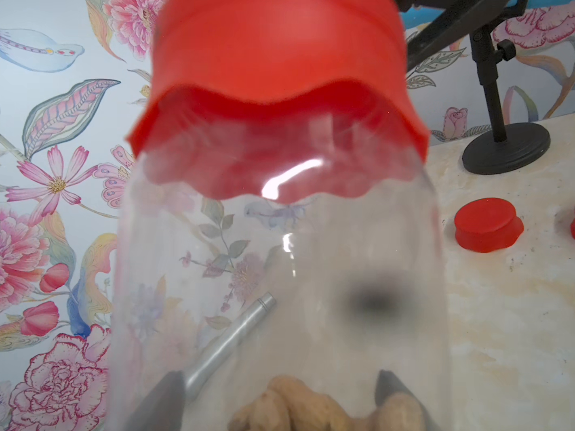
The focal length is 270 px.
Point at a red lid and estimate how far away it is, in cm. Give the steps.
Position in the image: (488, 224)
Edge pixels: (481, 199), (494, 250)
Apparent span = √((494 - 481)² + (250 - 199)²) = 53 px
True span ≈ 6.9 cm
Distance = focal length · true span / apparent span = 270 · 6.9 / 53 = 35.2 cm
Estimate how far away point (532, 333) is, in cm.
26.3
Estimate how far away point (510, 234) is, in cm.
33.3
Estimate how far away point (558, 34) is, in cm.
43.8
